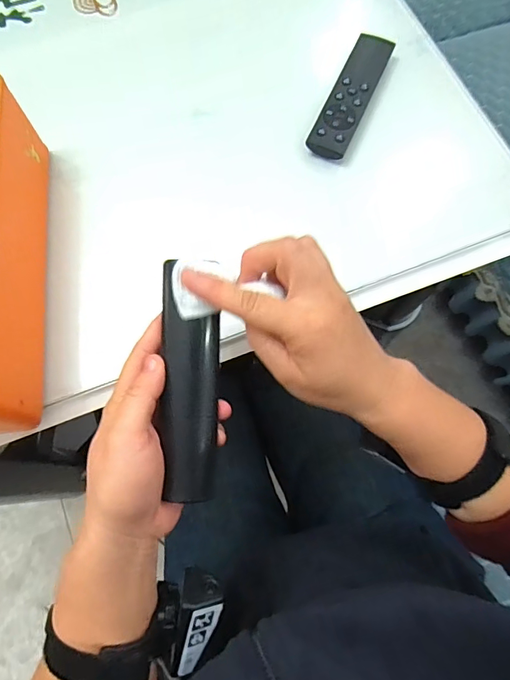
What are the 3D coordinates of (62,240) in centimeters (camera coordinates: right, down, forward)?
(-16.9, -8.7, 38.0)

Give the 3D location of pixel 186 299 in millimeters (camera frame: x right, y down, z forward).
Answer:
(-42, -25, 266)

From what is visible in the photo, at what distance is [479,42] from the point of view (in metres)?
0.848

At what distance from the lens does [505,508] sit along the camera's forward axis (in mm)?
292

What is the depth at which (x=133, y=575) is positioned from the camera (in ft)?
0.868

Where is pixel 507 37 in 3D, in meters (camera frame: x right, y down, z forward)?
(0.499, -0.599, 0.853)

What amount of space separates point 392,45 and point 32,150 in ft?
1.185

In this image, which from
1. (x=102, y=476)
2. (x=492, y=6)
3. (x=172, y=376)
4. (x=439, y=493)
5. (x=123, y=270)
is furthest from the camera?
(x=492, y=6)

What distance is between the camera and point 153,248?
40.6cm

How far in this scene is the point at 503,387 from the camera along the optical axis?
1.013 m

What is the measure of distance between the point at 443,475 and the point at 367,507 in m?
0.213

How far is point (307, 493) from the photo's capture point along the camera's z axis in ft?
1.762

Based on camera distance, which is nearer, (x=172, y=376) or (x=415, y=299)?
(x=172, y=376)

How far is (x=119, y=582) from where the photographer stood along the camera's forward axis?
25.7cm

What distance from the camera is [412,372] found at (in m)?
0.297

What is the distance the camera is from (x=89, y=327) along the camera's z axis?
0.364 metres

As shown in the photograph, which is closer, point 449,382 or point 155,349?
point 155,349

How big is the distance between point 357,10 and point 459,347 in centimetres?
79.7

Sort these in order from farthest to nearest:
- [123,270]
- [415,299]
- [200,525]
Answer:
[415,299] > [200,525] > [123,270]

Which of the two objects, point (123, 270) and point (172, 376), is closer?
point (172, 376)

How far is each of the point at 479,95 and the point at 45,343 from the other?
2.832ft

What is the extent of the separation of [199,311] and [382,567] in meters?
0.283

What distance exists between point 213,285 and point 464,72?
843 mm
